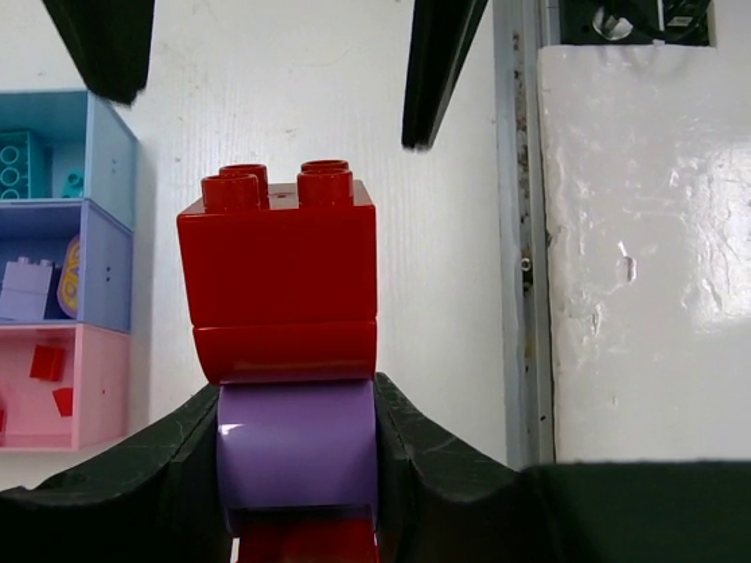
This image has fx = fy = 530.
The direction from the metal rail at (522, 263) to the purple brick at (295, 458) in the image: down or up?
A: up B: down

B

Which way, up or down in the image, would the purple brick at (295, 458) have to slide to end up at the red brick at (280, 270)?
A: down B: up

B

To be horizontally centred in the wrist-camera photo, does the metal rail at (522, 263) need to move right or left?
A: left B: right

A

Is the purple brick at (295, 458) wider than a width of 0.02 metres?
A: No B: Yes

B

